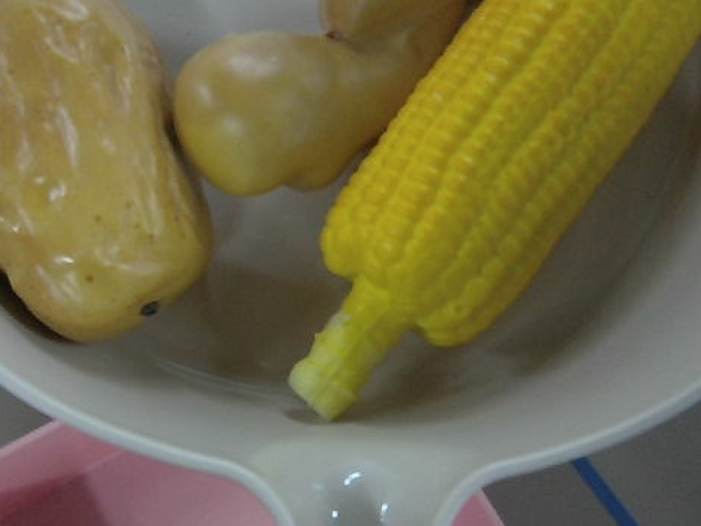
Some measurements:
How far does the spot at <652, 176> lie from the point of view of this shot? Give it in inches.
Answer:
8 inches, roughly.
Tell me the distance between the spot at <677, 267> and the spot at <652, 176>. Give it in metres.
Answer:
Best guess: 0.03 metres.
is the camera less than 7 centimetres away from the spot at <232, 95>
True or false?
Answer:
false
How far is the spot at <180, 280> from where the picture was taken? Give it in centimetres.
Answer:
Roughly 16 centimetres from the viewpoint.
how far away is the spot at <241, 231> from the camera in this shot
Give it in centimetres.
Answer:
Depth: 19 centimetres.
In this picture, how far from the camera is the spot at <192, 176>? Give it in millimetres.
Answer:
Estimated at 163 millimetres.
